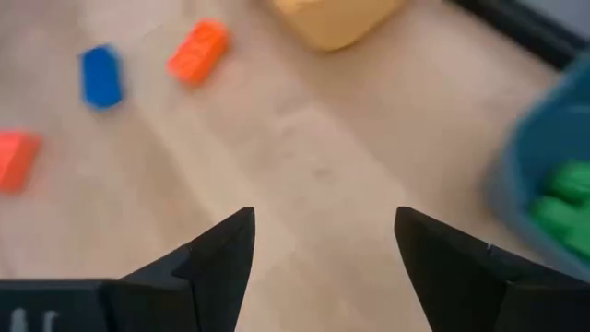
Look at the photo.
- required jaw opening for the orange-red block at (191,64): 1.4 inches
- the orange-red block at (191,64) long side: 2.7 inches
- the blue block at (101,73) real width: 1.5 inches
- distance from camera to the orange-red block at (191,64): 11.4 inches
